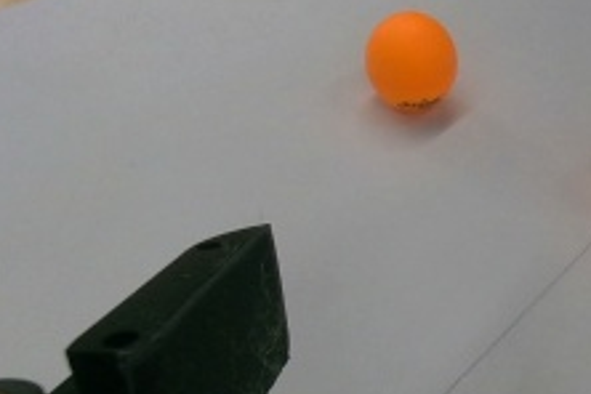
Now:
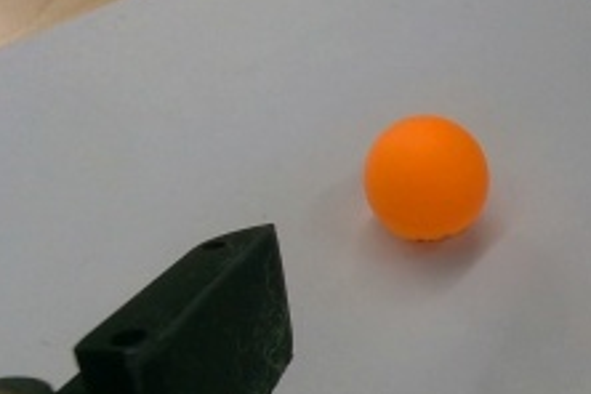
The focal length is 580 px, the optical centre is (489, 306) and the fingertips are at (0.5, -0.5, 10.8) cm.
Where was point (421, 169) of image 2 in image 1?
[407, 46]
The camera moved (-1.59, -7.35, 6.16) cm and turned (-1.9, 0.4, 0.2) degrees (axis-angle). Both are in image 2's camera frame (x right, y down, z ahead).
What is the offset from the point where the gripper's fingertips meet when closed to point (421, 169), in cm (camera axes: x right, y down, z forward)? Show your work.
Same point in image 1: (407, 46)
Lens distortion: small
Corrected for the turn = (407, 46) rotated by (1.9, -0.4, -0.2) degrees = (401, 23)
Shift in y = 23 - 169 = -146 px
Pixels from centre = 23 - 306 = -283 px
Depth = (focal length * move down - pixels from centre * move ahead) / shift = (580 * (-7.35) - (-283) * 6.16) / (-146) = (-4263 - (-1743.28)) / (-146) = -2519.72 / (-146) = 17.3 cm
Right of the camera = (x - centre x) * depth / focal length = (421 - 489) * 17.3 / 580 = -2.0 cm
Down from the camera = (y - centre y) * depth / focal length = (169 - 306) * 17.3 / 580 = -4.1 cm
From the fingertips = (right, down, depth) - fingertips = (-2.0, -4.1, 17.3) - (0.5, -0.5, 10.8) = (-2.5, -3.6, 6.5) cm
Between the fingers? no
